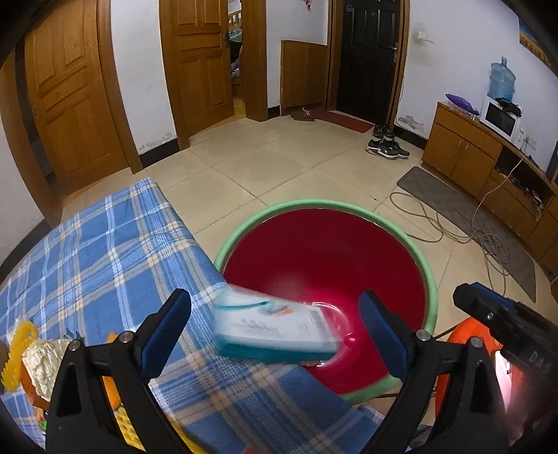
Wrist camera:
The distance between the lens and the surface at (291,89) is 6 feet.
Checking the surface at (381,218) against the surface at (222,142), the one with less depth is the surface at (381,218).
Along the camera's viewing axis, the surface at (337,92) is 7 feet out.
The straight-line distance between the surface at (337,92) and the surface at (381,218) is 9 feet.
